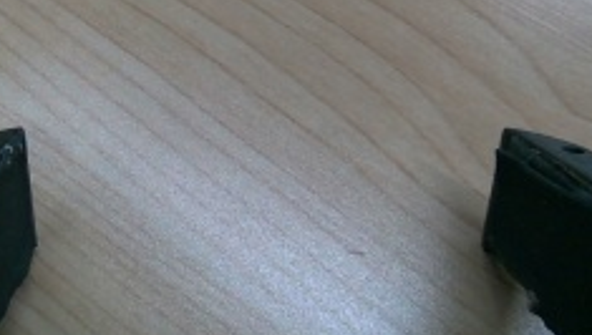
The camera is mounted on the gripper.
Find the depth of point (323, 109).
116 mm

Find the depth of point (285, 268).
102 mm

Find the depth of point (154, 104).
111 mm

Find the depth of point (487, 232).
106 mm

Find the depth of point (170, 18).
121 mm

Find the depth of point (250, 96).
115 mm

